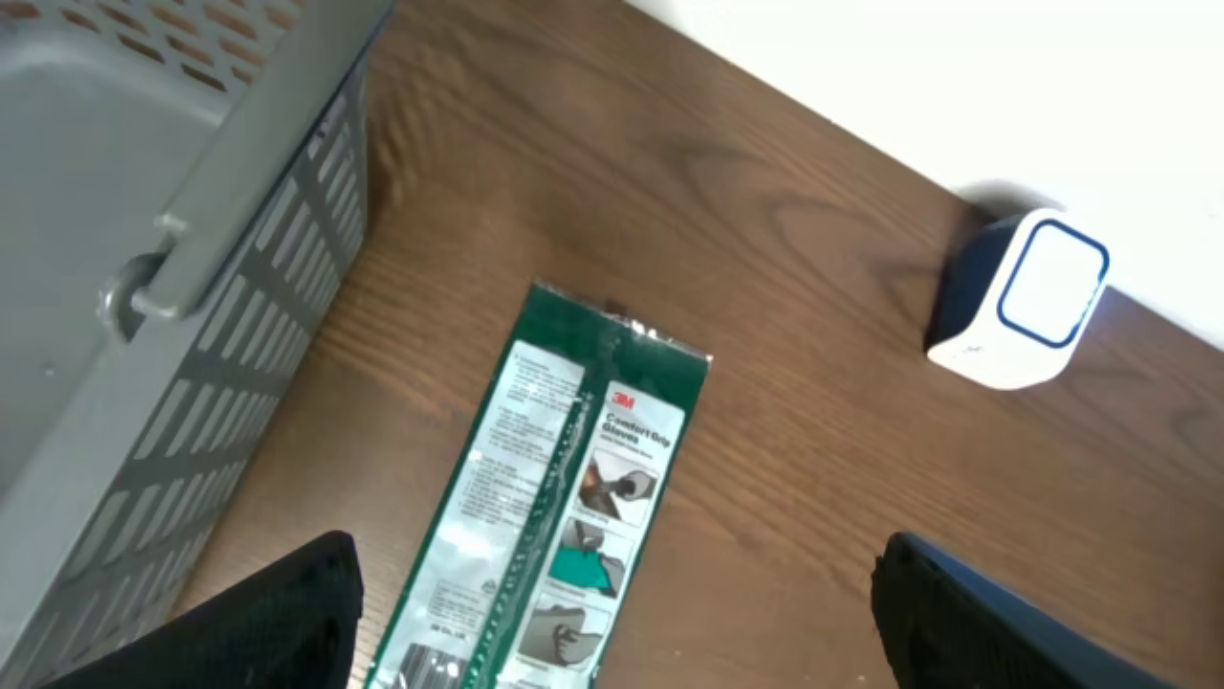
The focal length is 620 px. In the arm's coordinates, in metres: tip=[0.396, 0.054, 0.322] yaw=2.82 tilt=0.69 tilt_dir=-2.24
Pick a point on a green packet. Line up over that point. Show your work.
Green packet: at (528, 557)
Where the gripper would land: (476, 487)
Error right in the picture ≈ 0.034 m
Error up in the picture ≈ -0.044 m
Picture right, in the arm's axes = (cos(yaw), sin(yaw)) = (cos(2.82), sin(2.82)) = (-0.949, 0.316)
Picture up, in the arm's axes = (-sin(yaw), cos(yaw)) = (-0.316, -0.949)
Move = error right · picture right + error up · picture up = 0.034 · (-0.949, 0.316) + (-0.044) · (-0.316, -0.949) = (-0.018, 0.052) m
Goal = tip + move = (0.396, 0.054) + (-0.018, 0.052) = (0.378, 0.106) m
Distance to move = √((-0.018)² + 0.052²) = 0.055 m
Already lined up (within 0.02 m)? 0.055 ≥ 0.02, so no
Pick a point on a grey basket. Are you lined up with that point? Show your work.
Grey basket: at (184, 102)
Where the gripper would land: (476, 487)
Error right in the picture ≈ -0.187 m
Error up in the picture ≈ 0.226 m
Picture right, in the arm's axes = (cos(yaw), sin(yaw)) = (cos(2.82), sin(2.82)) = (-0.949, 0.316)
Picture up, in the arm's axes = (-sin(yaw), cos(yaw)) = (-0.316, -0.949)
Move = error right · picture right + error up · picture up = -0.187 · (-0.949, 0.316) + 0.226 · (-0.316, -0.949) = (0.106, -0.274) m
Goal = tip + move = (0.396, 0.054) + (0.106, -0.274) = (0.502, -0.220) m
Distance to move = √(0.106² + (-0.274)²) = 0.294 m
Lined up (within 0.02 m)? 0.294 ≥ 0.02, so no
